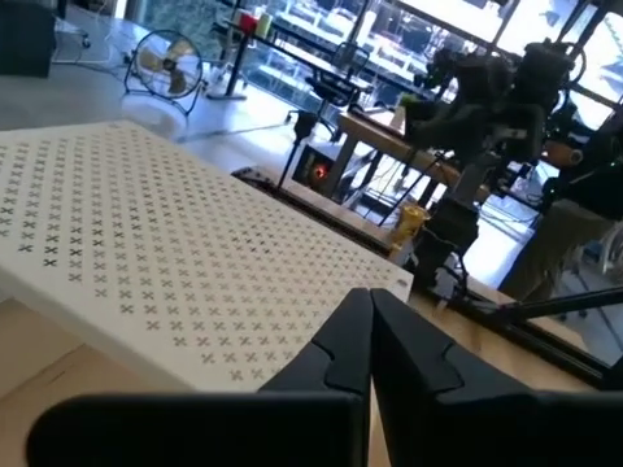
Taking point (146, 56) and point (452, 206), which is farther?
point (146, 56)

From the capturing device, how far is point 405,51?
427.6 cm

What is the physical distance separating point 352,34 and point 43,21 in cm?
273.0

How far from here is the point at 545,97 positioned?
50.8 centimetres

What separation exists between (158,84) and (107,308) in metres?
4.420

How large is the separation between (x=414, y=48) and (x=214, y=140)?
2252 mm

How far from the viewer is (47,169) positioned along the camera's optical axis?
0.304 metres

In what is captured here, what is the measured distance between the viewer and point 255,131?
14.558ft

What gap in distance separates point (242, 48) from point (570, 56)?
476.7cm

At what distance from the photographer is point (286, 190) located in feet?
2.822

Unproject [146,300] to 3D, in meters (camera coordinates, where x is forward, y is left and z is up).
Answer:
(0.229, 0.088, -0.036)

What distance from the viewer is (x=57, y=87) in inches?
131.73

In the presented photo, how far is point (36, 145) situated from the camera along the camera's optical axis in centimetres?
32.5

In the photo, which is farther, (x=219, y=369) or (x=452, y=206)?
(x=452, y=206)

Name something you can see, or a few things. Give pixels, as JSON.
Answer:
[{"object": "person", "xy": [622, 169]}]

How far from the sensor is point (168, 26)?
15.882 ft

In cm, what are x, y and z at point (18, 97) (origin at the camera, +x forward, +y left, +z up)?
(289.5, 195.4, 90.6)

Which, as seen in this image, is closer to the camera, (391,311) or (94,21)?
(391,311)
